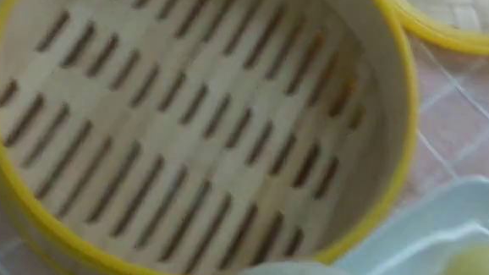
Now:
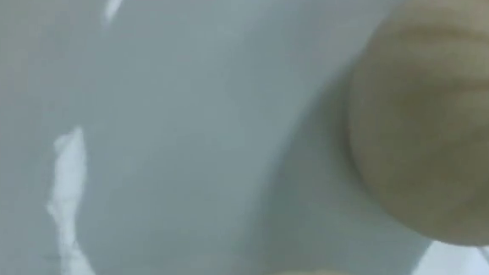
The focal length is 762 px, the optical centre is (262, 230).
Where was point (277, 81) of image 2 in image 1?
out of view
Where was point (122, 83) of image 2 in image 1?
out of view
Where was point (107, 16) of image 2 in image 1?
out of view
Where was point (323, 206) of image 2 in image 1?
out of view
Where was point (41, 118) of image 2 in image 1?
out of view
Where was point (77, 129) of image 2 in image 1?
out of view
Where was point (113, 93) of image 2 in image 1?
out of view
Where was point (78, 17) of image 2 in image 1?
out of view
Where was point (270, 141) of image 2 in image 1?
out of view
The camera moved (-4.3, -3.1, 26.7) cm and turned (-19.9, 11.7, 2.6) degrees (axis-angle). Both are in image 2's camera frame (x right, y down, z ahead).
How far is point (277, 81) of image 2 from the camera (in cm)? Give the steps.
Match in image 1: out of view, so can't triangulate
Depth by eye ≈ 14.8 cm
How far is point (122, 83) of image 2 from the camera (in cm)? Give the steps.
Match in image 1: out of view, so can't triangulate
Depth by eye ≈ 13.2 cm
